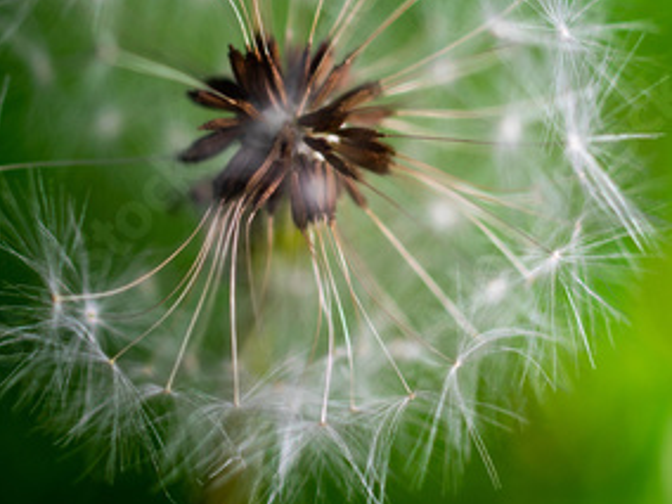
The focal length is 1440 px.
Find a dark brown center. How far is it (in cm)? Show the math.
Location: (292, 131)
Opposite edges: (190, 95), (391, 164)
Span in pixels = sqrt((391 - 190)^2 + (164 - 95)^2) = 213 px
Physical span: about 1.3 cm
Depth = focal length * physical span / span in pixels = 1440 * 1.3 / 213 = 8.8 cm
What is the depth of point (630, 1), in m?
0.116
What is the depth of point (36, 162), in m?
0.113
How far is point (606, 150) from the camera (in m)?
0.093
